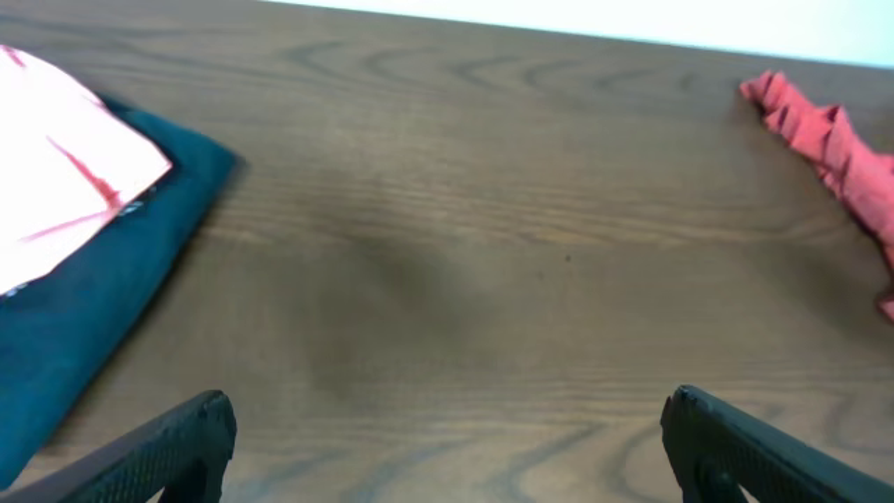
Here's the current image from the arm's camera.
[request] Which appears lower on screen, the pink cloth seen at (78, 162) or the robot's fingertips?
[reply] the robot's fingertips
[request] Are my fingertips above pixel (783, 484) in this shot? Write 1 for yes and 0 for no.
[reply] 1
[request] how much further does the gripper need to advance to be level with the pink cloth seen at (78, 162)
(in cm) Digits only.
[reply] 20.7
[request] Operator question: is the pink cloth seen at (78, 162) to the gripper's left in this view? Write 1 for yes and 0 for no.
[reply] 1
